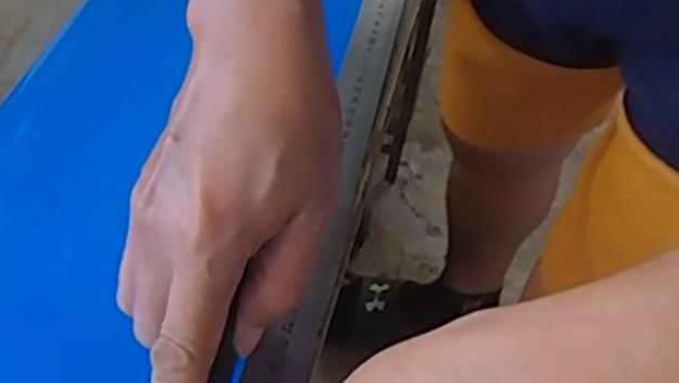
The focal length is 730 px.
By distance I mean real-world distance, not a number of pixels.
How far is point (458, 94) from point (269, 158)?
44.0 cm

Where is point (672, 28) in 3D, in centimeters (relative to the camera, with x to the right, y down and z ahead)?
(18.5, -9.5, 44.9)

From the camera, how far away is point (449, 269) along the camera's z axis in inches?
43.02

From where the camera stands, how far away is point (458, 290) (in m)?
1.120

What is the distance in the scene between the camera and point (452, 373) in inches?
8.47

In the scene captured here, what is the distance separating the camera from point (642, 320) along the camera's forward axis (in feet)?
0.658

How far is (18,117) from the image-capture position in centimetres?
43.9

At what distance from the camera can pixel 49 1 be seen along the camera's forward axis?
1.601 ft

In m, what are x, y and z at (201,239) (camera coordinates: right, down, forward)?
(-0.050, 0.017, 0.257)

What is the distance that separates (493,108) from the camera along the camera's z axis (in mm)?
675

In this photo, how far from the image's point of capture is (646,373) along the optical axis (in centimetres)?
19.6

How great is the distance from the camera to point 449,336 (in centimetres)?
22.4

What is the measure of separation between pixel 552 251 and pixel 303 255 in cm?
35.4

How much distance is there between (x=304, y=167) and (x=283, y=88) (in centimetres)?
3.1

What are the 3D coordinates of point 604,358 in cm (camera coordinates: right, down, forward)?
(6.2, 3.9, 19.9)
